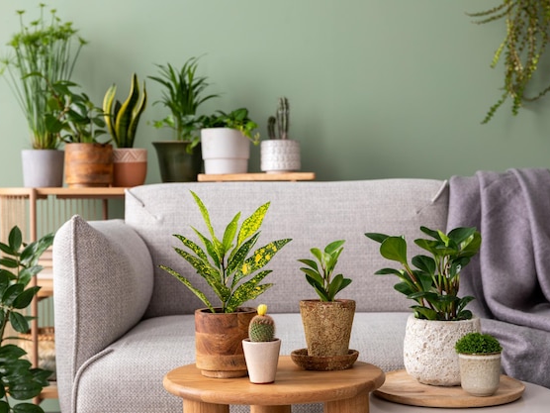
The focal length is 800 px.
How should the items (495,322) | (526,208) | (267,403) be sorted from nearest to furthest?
(267,403), (495,322), (526,208)

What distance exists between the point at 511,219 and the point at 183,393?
1.51m

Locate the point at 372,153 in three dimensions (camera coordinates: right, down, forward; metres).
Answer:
(0.39, -0.22, 3.22)

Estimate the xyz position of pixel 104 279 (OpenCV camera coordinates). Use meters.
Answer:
(-0.42, 0.18, 2.00)

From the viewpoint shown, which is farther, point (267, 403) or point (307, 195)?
point (307, 195)

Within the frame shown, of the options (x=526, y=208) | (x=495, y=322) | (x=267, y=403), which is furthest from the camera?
(x=526, y=208)

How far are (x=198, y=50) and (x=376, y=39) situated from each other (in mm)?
719

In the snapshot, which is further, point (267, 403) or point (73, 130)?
point (73, 130)

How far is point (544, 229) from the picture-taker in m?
2.47

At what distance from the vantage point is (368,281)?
245 cm

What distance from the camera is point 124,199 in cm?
317

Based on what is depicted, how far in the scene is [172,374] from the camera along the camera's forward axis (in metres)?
1.43

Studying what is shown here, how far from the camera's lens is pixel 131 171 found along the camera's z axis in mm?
2995

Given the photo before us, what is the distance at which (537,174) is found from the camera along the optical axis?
102 inches

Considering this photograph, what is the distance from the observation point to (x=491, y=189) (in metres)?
2.54

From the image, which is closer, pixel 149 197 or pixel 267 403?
pixel 267 403

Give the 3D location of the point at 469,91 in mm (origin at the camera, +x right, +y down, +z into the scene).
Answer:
(785, -463, 3221)

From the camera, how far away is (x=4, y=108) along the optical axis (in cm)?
321

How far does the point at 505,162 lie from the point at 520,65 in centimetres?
39

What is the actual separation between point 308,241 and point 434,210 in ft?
1.41

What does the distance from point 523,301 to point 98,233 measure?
4.11 feet

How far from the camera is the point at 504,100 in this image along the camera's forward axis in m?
3.19

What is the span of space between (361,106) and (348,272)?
98 centimetres
